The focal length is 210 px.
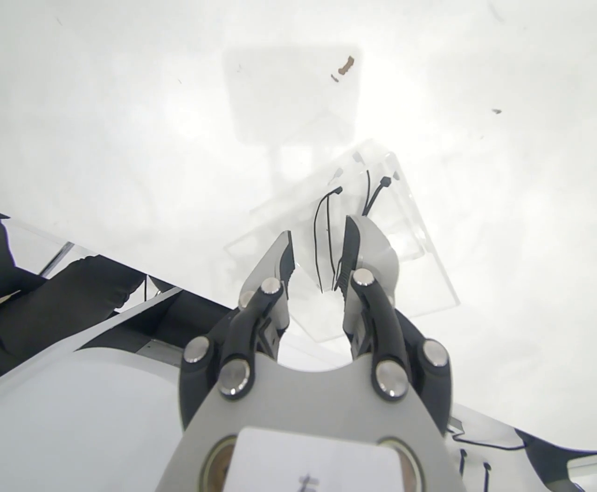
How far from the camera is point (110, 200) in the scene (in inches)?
5.88

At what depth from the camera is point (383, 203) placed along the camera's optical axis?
5.13 inches

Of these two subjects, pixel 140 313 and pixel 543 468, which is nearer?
pixel 140 313

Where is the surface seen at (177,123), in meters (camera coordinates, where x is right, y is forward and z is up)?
(-0.079, 0.119, 0.061)

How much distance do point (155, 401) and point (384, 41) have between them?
32.7cm

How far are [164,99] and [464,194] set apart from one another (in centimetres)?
17.7

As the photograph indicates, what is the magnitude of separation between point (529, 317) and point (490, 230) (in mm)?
97

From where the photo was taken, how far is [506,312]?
16.6 cm

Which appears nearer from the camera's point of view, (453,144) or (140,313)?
(453,144)

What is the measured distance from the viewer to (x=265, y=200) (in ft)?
0.45

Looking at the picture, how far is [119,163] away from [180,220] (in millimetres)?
48

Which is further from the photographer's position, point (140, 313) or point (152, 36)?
point (140, 313)

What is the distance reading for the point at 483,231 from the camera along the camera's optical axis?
133 mm

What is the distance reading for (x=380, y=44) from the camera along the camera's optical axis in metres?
0.09

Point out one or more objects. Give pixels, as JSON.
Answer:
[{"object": "thin black zip tie", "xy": [329, 234]}, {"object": "clear acrylic holder", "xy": [419, 262]}]

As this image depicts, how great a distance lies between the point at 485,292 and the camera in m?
0.16

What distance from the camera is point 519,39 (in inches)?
3.46

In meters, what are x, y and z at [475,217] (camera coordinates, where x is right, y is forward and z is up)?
(0.099, 0.129, 0.008)
